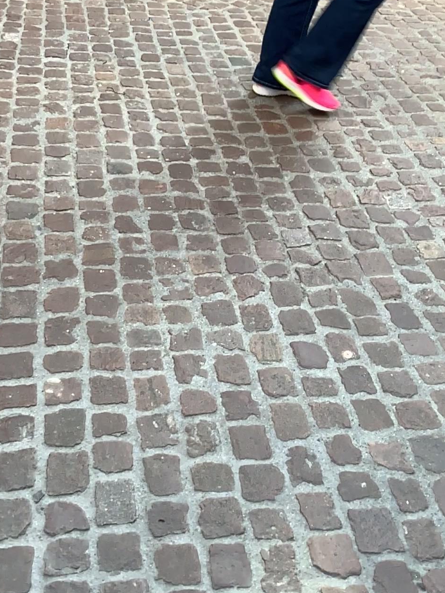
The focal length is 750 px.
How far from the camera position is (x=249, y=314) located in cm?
210

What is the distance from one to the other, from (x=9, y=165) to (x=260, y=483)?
1.43 m

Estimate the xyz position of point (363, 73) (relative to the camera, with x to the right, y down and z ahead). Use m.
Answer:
(0.65, -1.03, 3.45)

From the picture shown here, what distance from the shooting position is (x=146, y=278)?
7.08 ft

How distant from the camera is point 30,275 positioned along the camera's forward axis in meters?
2.11

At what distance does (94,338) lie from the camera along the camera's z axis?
196 cm

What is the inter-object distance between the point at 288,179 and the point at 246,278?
1.92 feet

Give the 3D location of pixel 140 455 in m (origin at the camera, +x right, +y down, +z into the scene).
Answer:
(-0.19, 0.36, 1.71)

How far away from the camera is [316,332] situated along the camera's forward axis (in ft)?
6.82

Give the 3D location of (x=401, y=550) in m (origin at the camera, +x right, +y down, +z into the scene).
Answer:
(0.37, 0.53, 1.60)

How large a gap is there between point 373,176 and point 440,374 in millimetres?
962

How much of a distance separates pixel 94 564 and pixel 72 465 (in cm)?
24

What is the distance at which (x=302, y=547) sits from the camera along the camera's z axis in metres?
1.58

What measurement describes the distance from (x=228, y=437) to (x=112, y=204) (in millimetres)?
966

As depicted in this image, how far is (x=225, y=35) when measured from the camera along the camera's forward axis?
12.0 feet

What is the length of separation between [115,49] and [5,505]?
7.78 ft

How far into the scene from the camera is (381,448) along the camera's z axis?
1799 mm

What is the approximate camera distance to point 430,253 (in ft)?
7.89
